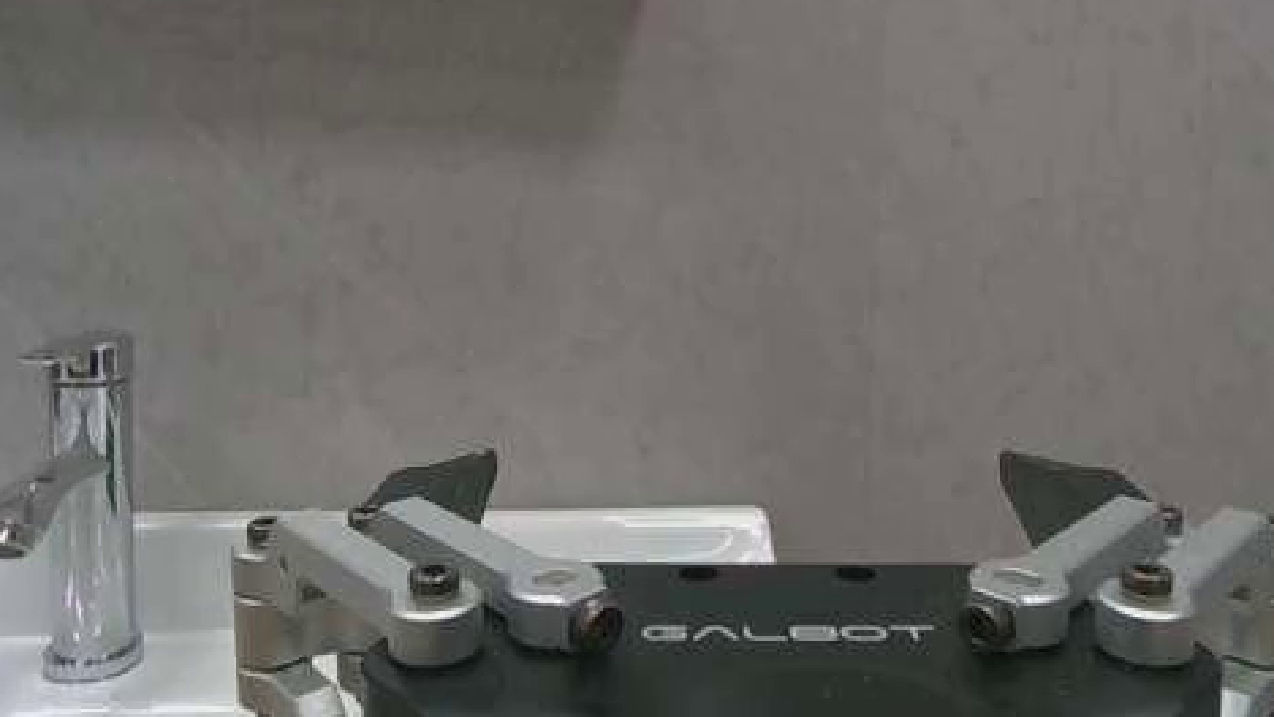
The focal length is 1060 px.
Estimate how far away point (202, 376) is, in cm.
66.2
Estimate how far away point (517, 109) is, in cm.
69.5
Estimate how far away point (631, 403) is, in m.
0.71
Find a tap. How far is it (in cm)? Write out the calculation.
Position in the image: (74, 498)
Edge pixels: (47, 347), (57, 681)
Apparent size = √((57 − 47)² + (681 − 347)²) = 334 px
Real size ≈ 18.6 cm
Distance from the camera = focal length × real size / apparent size = 1060 × 18.6 / 334 = 59.0 cm
